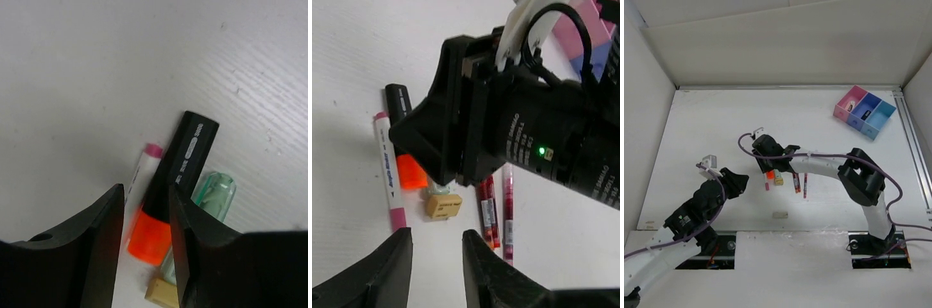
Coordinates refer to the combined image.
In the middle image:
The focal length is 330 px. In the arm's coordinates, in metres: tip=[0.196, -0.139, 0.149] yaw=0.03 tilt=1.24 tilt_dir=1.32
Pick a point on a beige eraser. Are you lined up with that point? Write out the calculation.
Beige eraser: pixel (444, 205)
Going straight down, the gripper lands at: (325, 256)
Gap right in the picture ≈ 0.106 m
Gap up in the picture ≈ 0.053 m
Picture right, in the arm's axes = (cos(yaw), sin(yaw)) = (cos(0.03), sin(0.03)) = (1.000, 0.030)
Picture up, in the arm's axes = (-sin(yaw), cos(yaw)) = (-0.030, 1.000)
Move = gap right · picture right + gap up · picture up = 0.106 · (1.000, 0.030) + 0.053 · (-0.030, 1.000) = (0.104, 0.056) m
Target = tip + move = (0.196, -0.139) + (0.104, 0.056) = (0.300, -0.083) m
Length of the move = √(0.104² + 0.056²) = 0.118 m
Lined up (within 0.02 m)? 0.118 ≥ 0.02, so no
